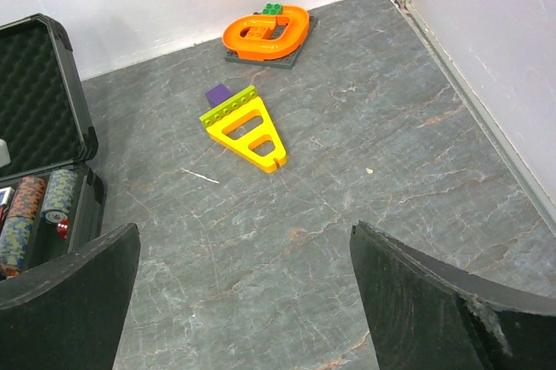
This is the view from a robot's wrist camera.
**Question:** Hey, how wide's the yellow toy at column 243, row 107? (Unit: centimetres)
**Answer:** 7.2 centimetres

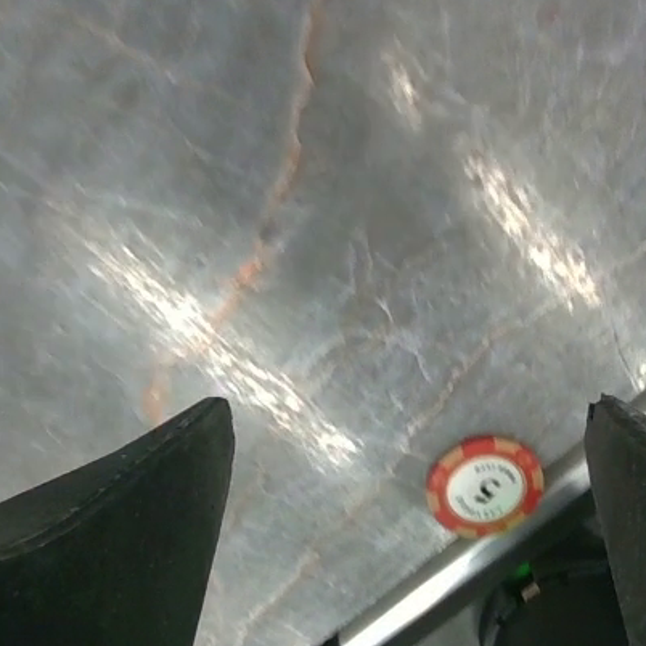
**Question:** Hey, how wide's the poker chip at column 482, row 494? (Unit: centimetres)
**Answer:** 3.9 centimetres

